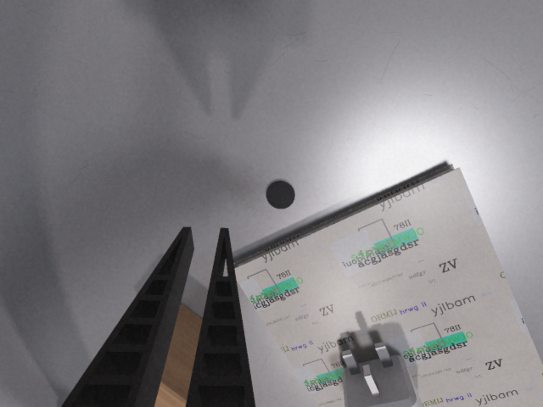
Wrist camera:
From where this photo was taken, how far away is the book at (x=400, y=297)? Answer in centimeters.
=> The camera is 19.6 centimeters from the book at (x=400, y=297).
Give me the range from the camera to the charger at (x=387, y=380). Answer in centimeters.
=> I'd estimate 19.3 centimeters.
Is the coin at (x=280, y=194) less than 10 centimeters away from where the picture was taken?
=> Nope.
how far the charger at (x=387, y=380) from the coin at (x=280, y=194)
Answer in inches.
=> Close to 5.3 inches.
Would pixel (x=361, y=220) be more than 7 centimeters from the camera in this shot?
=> Yep.
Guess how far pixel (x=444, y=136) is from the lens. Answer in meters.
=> About 0.173 meters.
